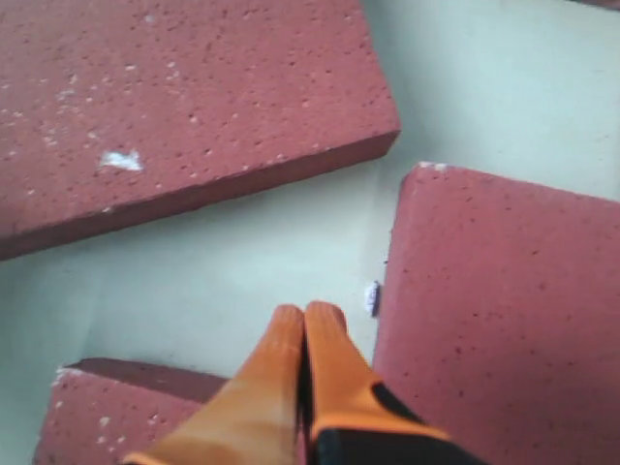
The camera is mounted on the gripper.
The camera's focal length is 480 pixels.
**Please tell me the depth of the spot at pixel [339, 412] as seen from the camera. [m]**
~0.072 meters

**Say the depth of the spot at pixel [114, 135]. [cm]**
~20.8 centimeters

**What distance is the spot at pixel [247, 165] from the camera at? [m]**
~0.205 meters

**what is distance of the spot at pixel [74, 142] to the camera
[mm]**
~208 millimeters

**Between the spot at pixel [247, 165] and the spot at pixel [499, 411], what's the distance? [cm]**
~14.2 centimeters

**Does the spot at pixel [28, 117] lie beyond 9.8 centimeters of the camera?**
yep

